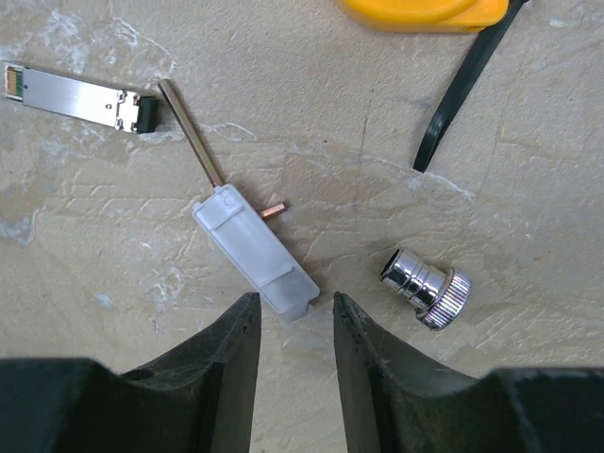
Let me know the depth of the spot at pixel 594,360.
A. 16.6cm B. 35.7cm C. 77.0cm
A
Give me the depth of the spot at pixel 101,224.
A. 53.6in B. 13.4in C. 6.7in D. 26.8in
C
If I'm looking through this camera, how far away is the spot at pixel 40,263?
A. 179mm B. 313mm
A
